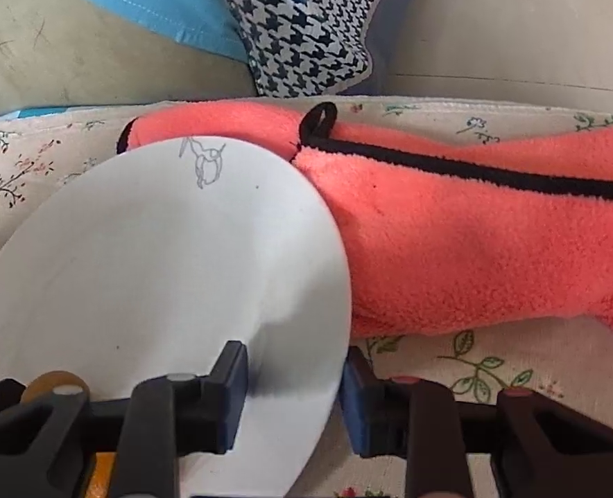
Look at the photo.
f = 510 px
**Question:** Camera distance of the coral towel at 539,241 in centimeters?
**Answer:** The coral towel at 539,241 sits 14.1 cm from the camera.

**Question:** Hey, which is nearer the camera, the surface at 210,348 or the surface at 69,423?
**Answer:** Between the surface at 210,348 and the surface at 69,423, the one that comes first in depth is the surface at 69,423.

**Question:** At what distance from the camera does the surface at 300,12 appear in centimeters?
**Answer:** The depth of the surface at 300,12 is 36.8 cm.

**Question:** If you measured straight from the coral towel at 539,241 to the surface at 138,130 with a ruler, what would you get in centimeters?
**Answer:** Measured point to point, the coral towel at 539,241 and the surface at 138,130 are 19.1 cm apart.

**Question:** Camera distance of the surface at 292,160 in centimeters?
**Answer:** In camera coordinates, the surface at 292,160 has a depth of 19.1 cm.

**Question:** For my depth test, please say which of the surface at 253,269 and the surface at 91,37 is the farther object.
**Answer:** For the surface at 253,269 versus the surface at 91,37, the deeper object is the surface at 91,37.

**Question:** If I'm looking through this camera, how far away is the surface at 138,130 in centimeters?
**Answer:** The estimated depth of the surface at 138,130 from the camera is 24.3 cm.

